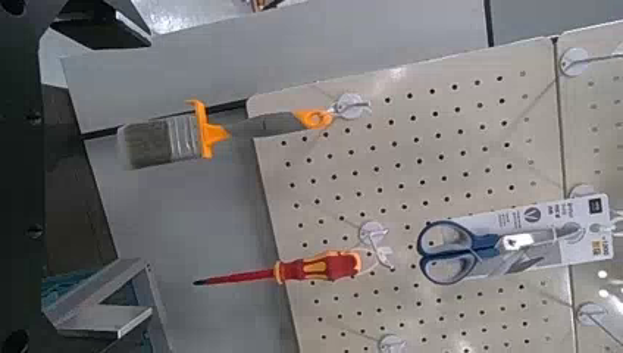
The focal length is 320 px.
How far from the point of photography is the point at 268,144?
43.0 centimetres

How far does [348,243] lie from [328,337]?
0.150 meters

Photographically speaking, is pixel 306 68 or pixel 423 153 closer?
pixel 423 153

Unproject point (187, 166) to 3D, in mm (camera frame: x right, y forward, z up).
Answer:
(-186, 470, 20)

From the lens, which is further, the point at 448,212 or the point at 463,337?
the point at 463,337

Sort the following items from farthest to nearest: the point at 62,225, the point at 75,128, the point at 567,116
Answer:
the point at 75,128 → the point at 62,225 → the point at 567,116

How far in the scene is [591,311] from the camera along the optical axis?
448 millimetres

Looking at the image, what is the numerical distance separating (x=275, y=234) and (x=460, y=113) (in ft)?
0.972

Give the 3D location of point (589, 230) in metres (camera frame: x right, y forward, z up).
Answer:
(0.297, 0.340, -0.054)

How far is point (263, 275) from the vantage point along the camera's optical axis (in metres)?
0.373

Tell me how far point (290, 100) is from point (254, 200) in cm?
15.6

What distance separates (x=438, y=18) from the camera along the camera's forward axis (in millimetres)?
441

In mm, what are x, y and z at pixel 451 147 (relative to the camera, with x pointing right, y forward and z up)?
(183, 420, 43)

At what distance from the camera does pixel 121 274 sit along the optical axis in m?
0.298

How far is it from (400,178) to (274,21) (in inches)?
11.10

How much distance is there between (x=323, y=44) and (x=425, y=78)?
149 millimetres

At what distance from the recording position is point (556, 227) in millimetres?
343

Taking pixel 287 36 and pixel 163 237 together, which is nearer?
pixel 287 36

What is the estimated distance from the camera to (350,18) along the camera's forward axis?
444mm

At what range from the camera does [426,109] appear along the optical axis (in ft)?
1.359

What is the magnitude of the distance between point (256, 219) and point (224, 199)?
0.057m

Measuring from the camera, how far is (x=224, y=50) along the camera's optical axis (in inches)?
17.94

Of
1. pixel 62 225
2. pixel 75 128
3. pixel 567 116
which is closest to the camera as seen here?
pixel 567 116
